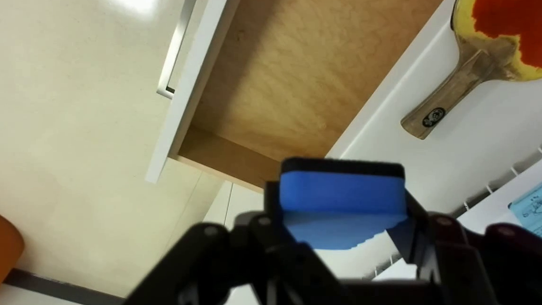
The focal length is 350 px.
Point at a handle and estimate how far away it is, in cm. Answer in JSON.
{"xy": [472, 71], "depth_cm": 34.9}
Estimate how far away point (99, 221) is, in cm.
184.7
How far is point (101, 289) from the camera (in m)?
2.237
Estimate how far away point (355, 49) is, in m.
0.524
